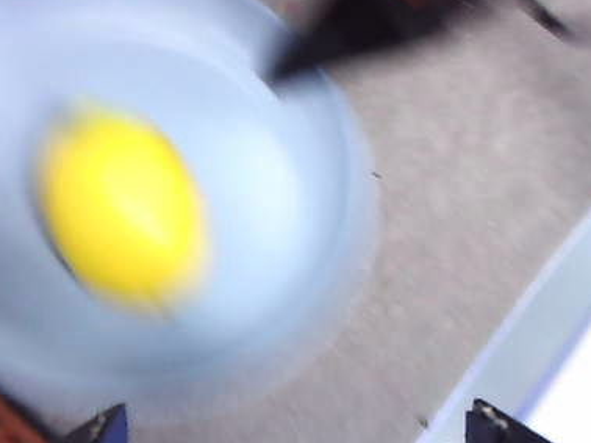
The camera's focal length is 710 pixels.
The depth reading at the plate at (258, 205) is 32.4 cm.
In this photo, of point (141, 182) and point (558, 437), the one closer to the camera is point (141, 182).
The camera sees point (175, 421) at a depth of 36.2 cm.
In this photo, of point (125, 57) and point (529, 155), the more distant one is point (529, 155).
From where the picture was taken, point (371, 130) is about 48.4 cm away.
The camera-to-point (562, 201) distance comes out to 50.6 cm.
